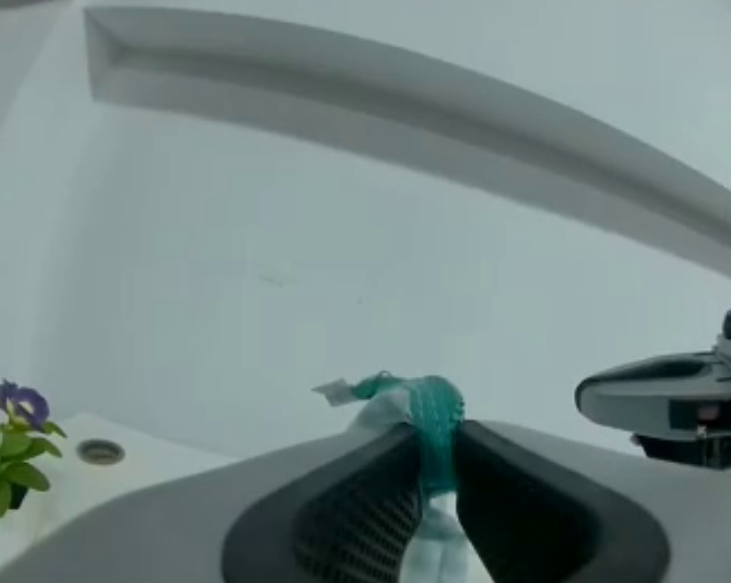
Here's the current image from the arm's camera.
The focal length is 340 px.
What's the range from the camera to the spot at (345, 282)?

65.3 centimetres

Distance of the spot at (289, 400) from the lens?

64.5 centimetres

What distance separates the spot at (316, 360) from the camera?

64.7 centimetres

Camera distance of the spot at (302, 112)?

66.3 centimetres

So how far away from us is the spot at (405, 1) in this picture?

50.6 centimetres

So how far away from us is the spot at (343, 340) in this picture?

64.9 centimetres

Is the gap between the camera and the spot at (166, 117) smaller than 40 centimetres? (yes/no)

No

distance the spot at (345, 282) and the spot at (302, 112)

37.0 centimetres

